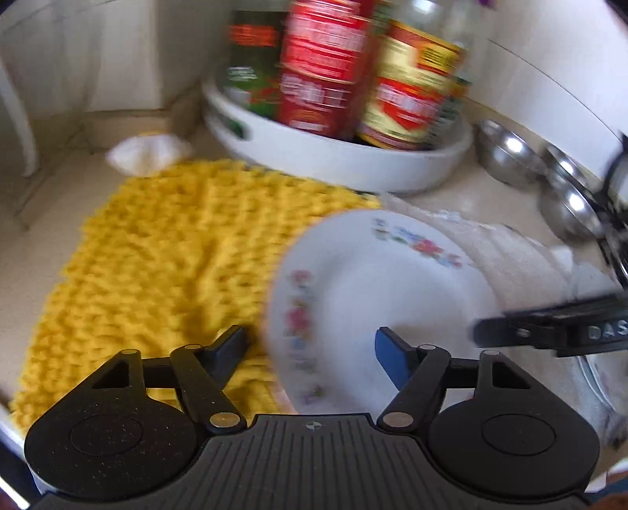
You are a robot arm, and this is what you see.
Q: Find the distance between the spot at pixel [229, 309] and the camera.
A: 16.5 cm
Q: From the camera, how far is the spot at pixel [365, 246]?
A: 18.2 cm
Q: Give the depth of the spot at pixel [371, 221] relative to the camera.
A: 18.8 cm
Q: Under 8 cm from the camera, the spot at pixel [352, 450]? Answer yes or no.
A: Yes
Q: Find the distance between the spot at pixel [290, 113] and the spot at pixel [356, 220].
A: 9.3 cm
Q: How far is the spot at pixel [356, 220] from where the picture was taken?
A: 18.5 cm
